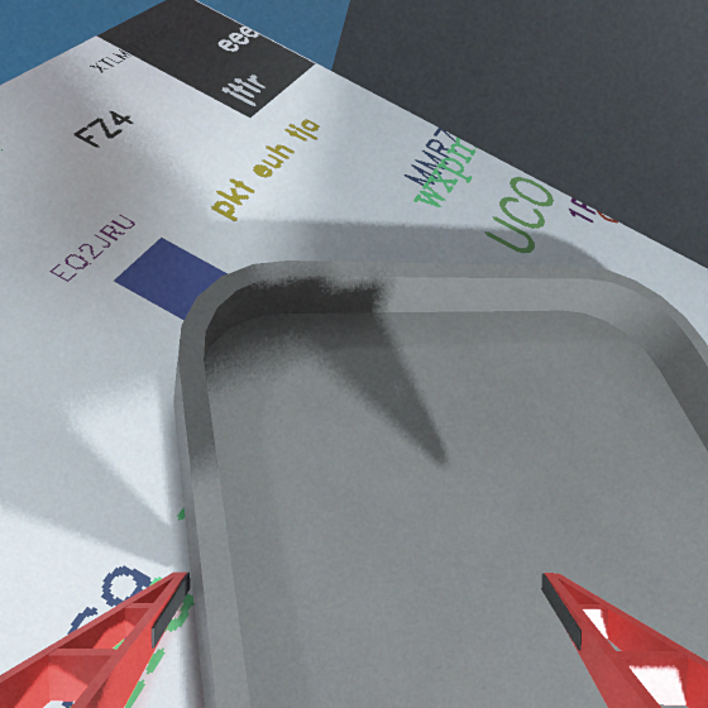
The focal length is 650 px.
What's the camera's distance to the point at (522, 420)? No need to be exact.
23 centimetres
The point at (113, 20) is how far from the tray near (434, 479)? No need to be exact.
195 centimetres
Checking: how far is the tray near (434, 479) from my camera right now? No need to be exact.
20 centimetres
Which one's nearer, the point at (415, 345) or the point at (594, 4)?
The point at (415, 345)
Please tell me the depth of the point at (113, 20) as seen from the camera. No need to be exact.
177 centimetres
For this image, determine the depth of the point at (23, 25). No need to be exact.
164 centimetres
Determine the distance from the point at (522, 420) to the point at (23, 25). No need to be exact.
188 centimetres
